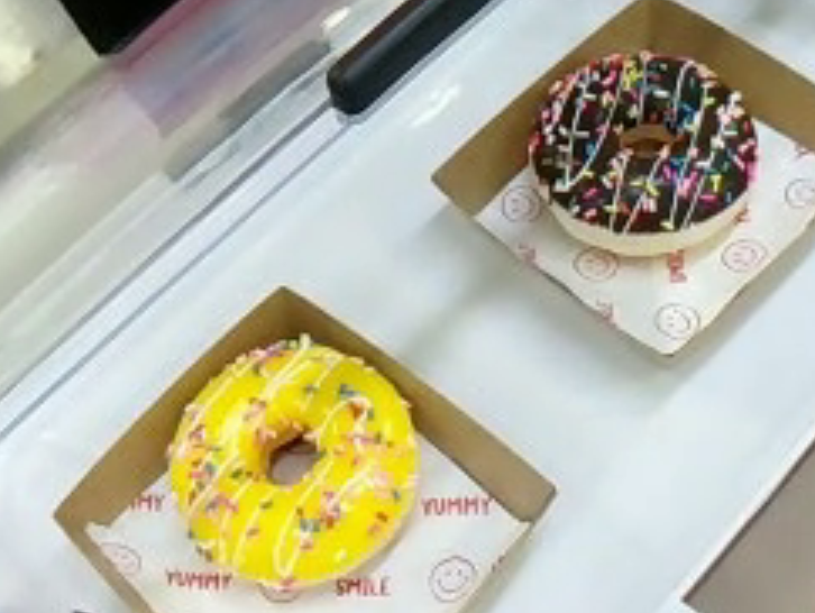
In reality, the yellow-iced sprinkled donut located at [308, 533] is 9.1 cm wide.
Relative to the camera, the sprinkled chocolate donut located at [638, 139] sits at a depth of 48.7 cm.
